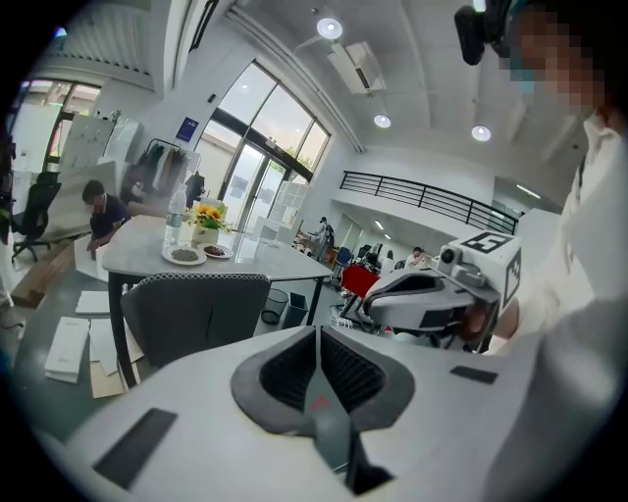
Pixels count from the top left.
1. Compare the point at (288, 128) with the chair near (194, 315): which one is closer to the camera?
the chair near (194, 315)
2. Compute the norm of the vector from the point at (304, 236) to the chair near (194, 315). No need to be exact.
Just about 4.9 meters.
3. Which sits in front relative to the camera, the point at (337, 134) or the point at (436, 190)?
The point at (436, 190).
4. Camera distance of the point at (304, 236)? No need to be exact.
5.1 meters from the camera.
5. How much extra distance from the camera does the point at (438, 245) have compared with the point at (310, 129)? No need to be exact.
Roughly 0.7 meters.
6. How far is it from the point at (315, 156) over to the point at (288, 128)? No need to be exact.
About 1.4 meters.
